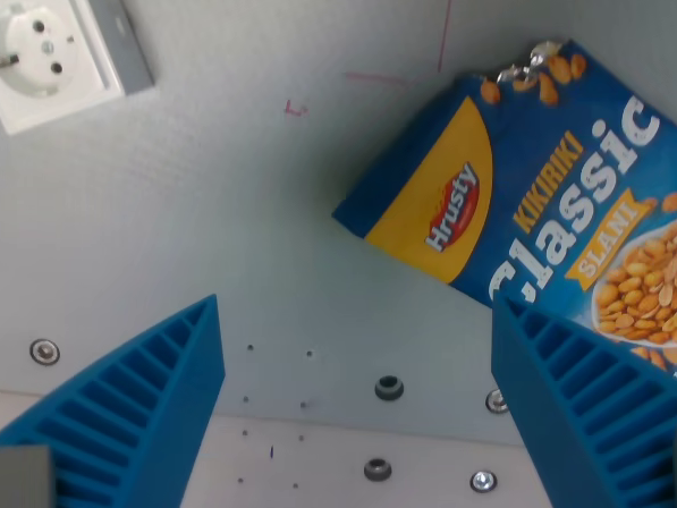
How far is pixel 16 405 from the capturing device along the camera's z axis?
0.429m

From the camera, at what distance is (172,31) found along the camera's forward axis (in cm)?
35.1

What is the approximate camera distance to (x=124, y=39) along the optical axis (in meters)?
0.337

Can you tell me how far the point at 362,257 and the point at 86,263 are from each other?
157mm

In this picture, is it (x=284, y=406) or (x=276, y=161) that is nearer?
(x=276, y=161)

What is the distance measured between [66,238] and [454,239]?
0.705 feet

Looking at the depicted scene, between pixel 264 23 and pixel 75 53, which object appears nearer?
pixel 75 53

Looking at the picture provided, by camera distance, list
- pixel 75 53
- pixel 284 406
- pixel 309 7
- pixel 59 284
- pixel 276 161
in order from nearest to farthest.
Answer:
pixel 75 53
pixel 309 7
pixel 276 161
pixel 59 284
pixel 284 406

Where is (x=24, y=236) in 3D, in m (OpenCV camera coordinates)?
(-0.175, -0.010, 0.390)

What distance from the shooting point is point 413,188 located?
346 mm

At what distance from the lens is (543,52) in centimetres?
33.4

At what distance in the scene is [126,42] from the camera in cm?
33.8

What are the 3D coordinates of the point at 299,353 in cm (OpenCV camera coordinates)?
(-2.3, 6.0, 41.6)

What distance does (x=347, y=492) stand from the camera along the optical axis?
0.450 meters

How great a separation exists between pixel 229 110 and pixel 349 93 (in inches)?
2.51

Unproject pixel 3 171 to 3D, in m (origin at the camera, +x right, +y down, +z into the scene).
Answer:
(-0.180, -0.044, 0.377)

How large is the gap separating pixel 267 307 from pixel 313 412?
77 mm

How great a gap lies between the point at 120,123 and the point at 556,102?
0.221 m

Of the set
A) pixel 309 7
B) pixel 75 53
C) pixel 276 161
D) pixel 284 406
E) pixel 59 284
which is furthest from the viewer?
pixel 284 406

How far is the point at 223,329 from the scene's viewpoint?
41.1 cm

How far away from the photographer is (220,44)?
35.3 centimetres

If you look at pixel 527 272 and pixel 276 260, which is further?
pixel 276 260

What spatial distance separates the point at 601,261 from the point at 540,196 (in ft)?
0.163
